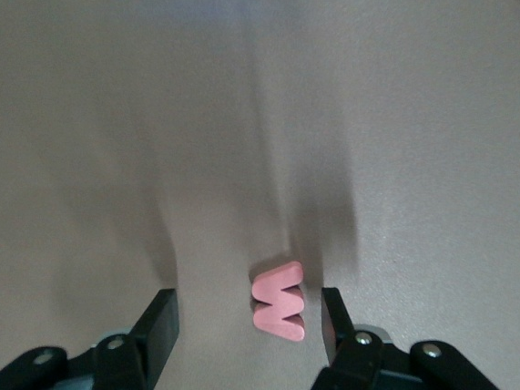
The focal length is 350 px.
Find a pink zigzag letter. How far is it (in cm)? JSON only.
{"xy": [277, 317], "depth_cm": 16.4}
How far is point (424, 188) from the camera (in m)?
0.164
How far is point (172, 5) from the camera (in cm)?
16.2
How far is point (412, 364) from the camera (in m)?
0.103
